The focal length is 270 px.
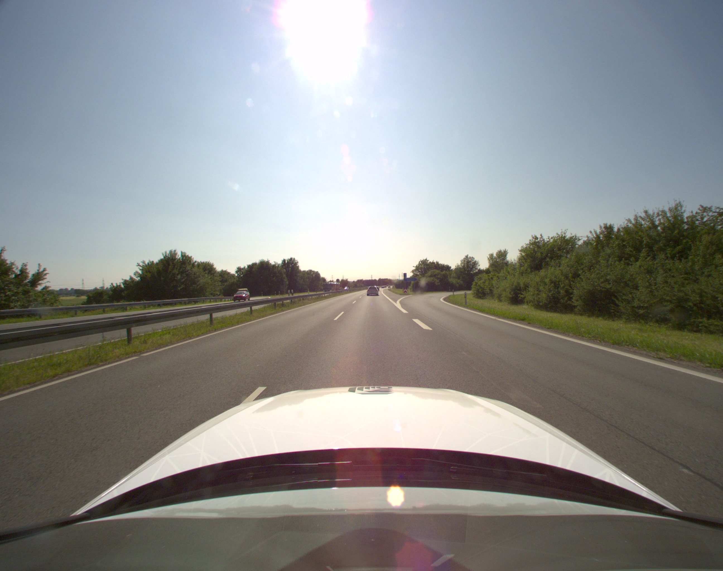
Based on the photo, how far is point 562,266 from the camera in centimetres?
1818

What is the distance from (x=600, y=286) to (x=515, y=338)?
11.3 m

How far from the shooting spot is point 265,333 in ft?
29.6

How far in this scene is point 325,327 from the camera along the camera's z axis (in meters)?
10.1

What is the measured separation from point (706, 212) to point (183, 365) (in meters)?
41.8

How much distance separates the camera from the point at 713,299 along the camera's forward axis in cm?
1021

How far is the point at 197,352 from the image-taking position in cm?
649

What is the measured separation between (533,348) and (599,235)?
17.6 m

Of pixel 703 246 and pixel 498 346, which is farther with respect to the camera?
pixel 703 246

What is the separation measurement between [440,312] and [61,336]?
14428 millimetres

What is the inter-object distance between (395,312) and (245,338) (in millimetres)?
8840

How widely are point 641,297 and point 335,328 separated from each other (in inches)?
544

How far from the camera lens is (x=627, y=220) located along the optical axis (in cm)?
1710

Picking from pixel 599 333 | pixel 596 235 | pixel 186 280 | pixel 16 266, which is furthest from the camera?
pixel 186 280

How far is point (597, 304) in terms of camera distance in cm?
1552

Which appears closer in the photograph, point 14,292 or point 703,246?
point 703,246

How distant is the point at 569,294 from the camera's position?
17427 mm

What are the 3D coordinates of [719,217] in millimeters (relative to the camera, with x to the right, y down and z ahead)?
(33799, -6259, 25927)

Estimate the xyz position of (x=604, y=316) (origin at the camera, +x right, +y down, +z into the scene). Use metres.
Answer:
(12.90, 1.72, 14.64)

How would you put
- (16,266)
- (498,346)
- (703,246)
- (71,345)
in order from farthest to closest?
(16,266), (703,246), (71,345), (498,346)

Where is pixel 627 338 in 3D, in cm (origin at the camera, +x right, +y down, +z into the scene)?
(681, 141, 706)

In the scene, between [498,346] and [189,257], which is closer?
[498,346]

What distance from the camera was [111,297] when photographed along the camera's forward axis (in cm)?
5088
